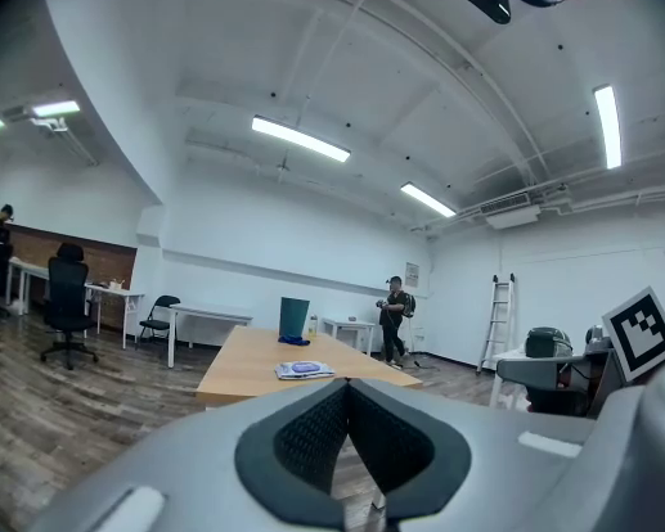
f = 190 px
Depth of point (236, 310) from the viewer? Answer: 260 cm
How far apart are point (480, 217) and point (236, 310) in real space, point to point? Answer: 498 cm
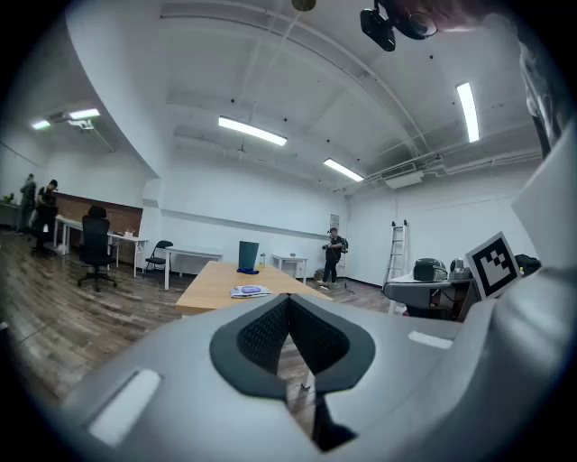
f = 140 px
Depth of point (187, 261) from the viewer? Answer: 264 cm
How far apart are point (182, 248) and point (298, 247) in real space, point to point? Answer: 290 cm
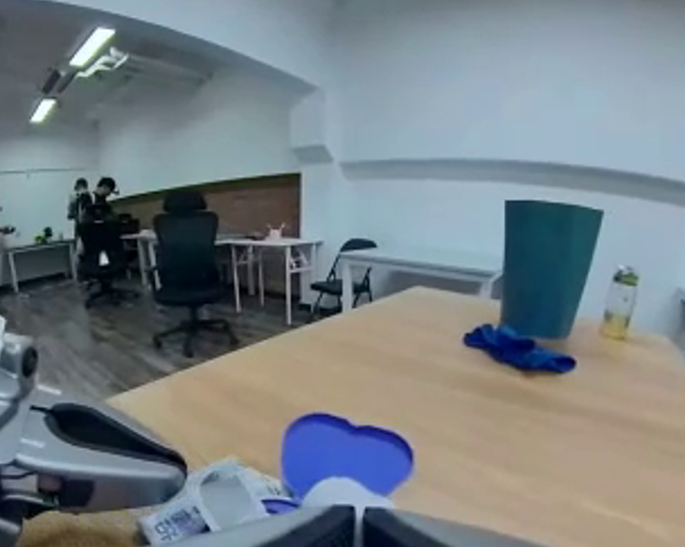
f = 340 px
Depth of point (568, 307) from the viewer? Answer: 63 cm
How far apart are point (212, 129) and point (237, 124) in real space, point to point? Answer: 43 cm
